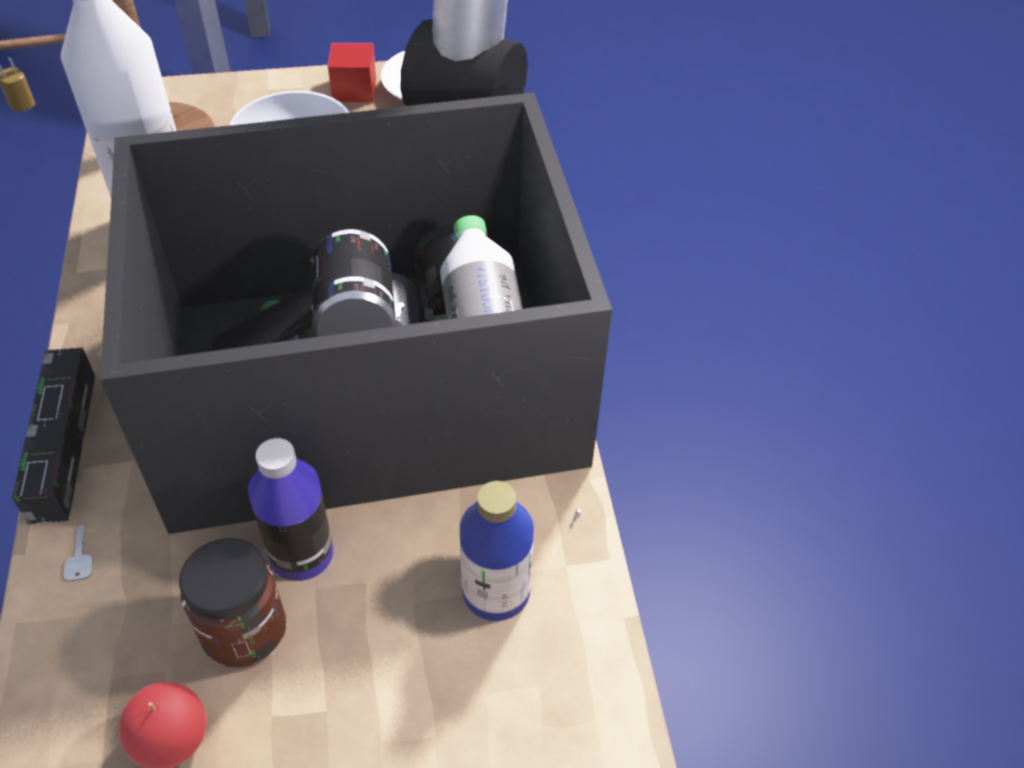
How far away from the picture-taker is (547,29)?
10.468ft

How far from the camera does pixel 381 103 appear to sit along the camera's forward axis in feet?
4.573

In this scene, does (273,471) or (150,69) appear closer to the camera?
(273,471)

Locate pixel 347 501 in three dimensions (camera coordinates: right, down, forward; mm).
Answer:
(-153, 109, 986)

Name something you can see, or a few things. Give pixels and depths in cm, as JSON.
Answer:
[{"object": "cube", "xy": [352, 72], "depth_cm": 135.9}, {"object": "bottle", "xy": [290, 512], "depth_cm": 86.0}]

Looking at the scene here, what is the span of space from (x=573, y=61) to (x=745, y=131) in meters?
0.559

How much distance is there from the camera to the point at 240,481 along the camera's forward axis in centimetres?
93.1

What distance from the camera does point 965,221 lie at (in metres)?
2.662

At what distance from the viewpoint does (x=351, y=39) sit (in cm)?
314.1

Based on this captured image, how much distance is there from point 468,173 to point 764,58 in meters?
2.293

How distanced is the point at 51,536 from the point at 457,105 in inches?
21.77

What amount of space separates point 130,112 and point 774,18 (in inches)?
103.28

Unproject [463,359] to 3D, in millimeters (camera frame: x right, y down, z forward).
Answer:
(-40, -20, 866)

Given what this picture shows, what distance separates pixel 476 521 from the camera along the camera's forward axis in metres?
0.838

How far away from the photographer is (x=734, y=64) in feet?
10.129

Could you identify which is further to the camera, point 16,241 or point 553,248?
point 16,241

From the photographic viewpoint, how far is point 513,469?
1.001 meters

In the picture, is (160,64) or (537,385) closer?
(537,385)
